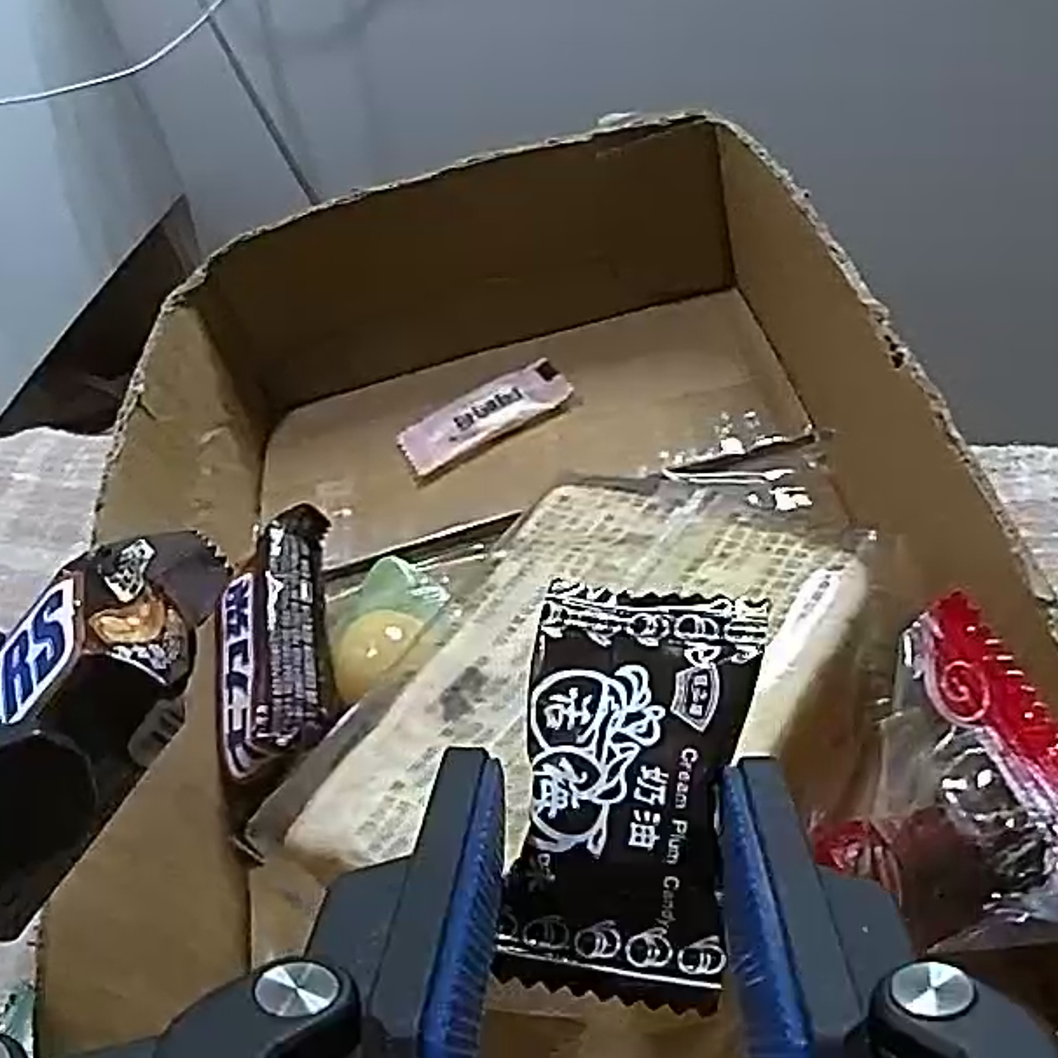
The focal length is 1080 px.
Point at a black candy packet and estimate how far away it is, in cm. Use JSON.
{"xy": [632, 790], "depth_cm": 11.9}
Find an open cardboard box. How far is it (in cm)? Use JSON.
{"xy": [1009, 564], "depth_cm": 16.8}
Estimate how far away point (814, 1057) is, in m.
0.07
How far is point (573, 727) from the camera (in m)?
0.12
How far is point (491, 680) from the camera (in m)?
0.20
